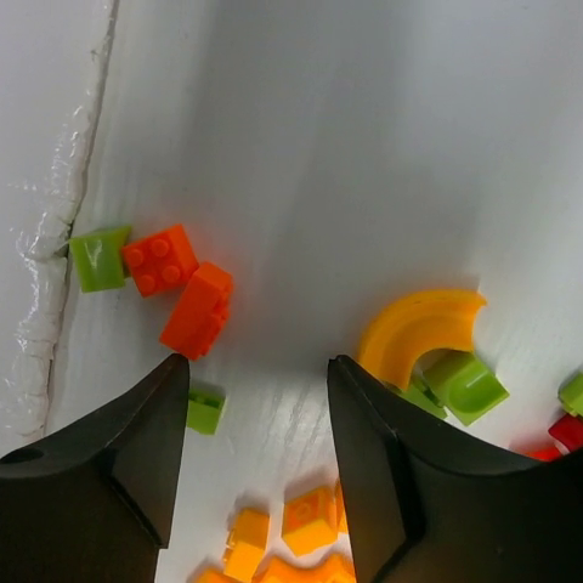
The yellow arch, compared to the small green brick at (x=205, y=409), appears on the right side in the image.
the on-screen vertical direction for getting the small green brick at (x=205, y=409) to the longish orange brick at (x=197, y=310) is up
Taking the yellow arch as reference, the longish orange brick at (x=197, y=310) appears on the left side in the photo.
